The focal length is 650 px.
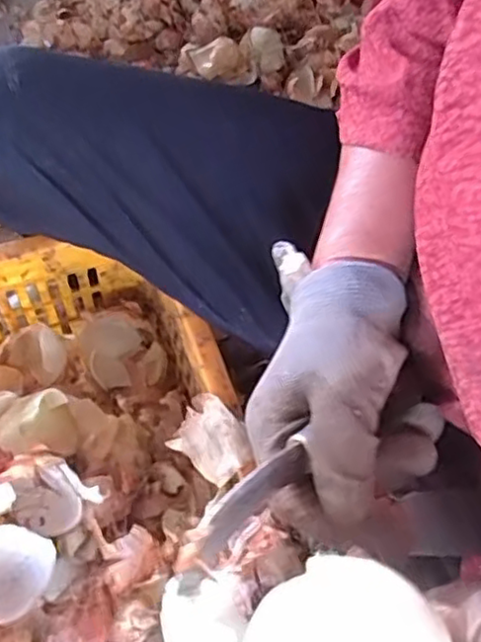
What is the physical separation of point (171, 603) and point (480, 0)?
252 mm

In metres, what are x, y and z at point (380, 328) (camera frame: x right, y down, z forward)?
(0.064, 0.002, 0.308)

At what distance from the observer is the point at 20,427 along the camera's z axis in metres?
0.444

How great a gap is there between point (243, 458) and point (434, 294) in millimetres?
163

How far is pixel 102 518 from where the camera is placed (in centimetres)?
43.1

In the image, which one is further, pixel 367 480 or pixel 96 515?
pixel 96 515

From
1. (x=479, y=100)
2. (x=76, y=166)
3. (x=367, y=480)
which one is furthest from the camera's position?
(x=76, y=166)

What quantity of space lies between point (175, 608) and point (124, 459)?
9.05 inches

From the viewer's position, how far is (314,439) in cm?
29.1

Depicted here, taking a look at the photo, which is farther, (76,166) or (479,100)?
(76,166)

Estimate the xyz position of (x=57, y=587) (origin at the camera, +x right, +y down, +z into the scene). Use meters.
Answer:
(-0.114, 0.162, 0.421)

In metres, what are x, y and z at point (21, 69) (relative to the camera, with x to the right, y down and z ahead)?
(-0.129, -0.147, 0.361)

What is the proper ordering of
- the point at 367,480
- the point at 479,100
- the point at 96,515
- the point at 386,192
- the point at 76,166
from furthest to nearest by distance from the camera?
the point at 96,515, the point at 76,166, the point at 386,192, the point at 367,480, the point at 479,100

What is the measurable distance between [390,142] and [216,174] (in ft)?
0.437

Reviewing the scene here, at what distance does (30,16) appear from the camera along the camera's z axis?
3.373 ft

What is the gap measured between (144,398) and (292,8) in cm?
67.3

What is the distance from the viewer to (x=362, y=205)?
1.118ft

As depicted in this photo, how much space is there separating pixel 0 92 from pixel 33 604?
306 mm

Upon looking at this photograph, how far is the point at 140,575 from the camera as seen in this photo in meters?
0.394

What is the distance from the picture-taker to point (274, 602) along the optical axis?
255mm

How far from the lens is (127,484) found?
43.9 centimetres

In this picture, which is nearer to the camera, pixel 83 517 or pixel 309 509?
pixel 309 509

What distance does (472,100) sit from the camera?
0.823 feet
